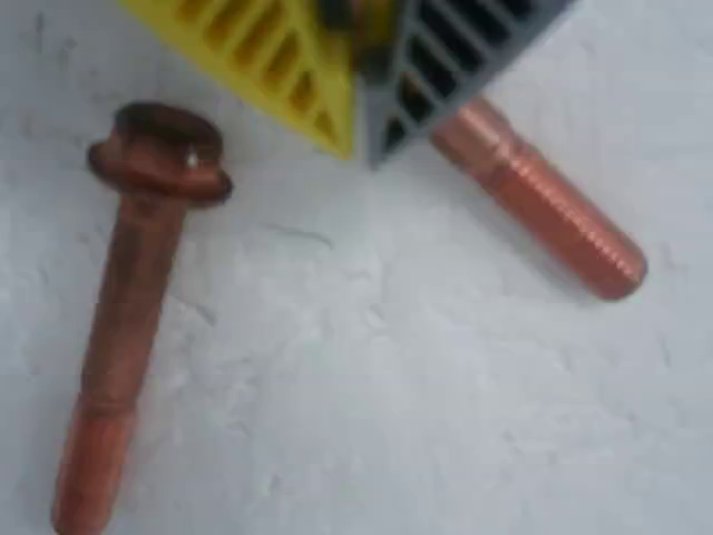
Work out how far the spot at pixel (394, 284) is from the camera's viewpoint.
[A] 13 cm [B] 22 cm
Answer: [A]
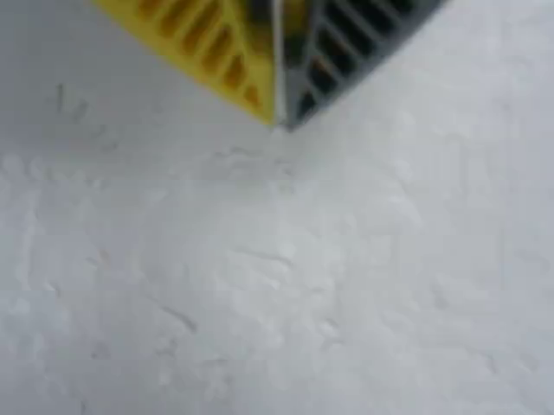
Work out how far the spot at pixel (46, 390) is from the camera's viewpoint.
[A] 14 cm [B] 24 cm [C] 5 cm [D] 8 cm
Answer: [A]
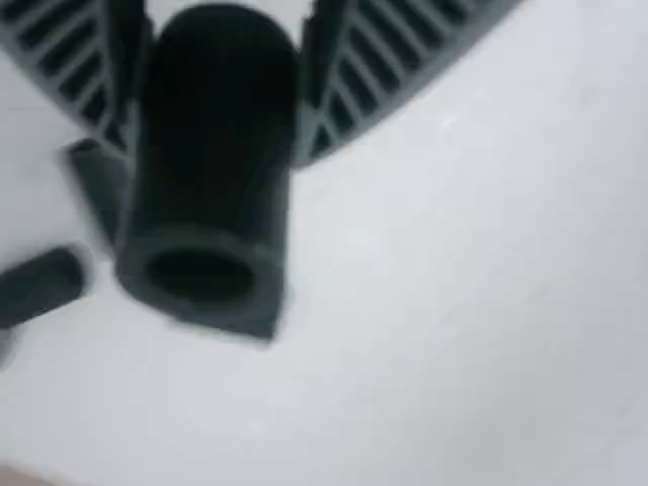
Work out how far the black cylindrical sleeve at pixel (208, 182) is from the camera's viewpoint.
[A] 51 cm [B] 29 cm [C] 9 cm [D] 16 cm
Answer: [C]
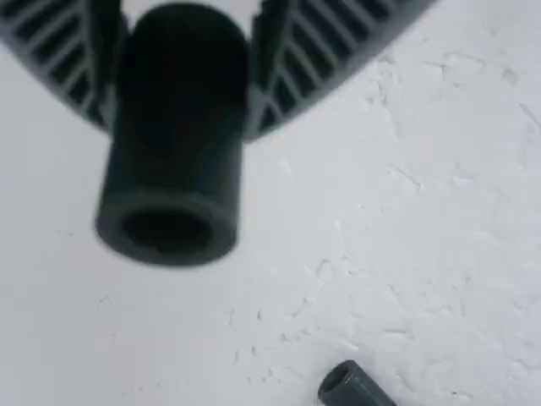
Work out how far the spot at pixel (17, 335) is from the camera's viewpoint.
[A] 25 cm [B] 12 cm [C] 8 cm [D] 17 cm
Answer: [A]
